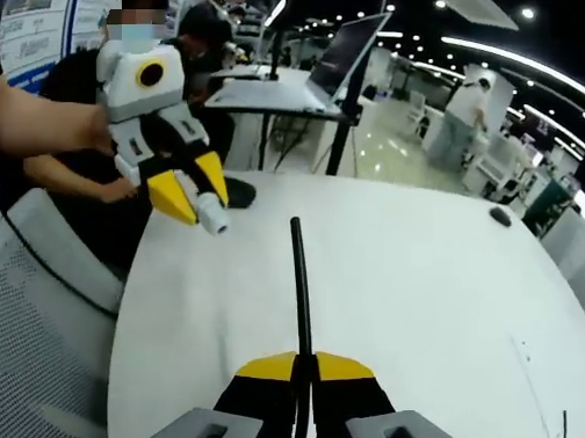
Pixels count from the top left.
What's the depth of the spot at pixel [156, 190] in this frame? (Unit: mm) approximately 160mm
Work out whether the spot at pixel [381, 297] or the spot at pixel [182, 315] is the more distant one. the spot at pixel [381, 297]
depth of the spot at pixel [396, 78] relative to the spot at pixel [215, 421], how much more
(Unit: mm) approximately 4795mm
Please report the distance between the lens and the spot at pixel [485, 322]. (Unit: mm) approximately 288mm
Check whether the distance from the camera to the spot at pixel [91, 280] is below 85mm. Reply YES or NO. NO
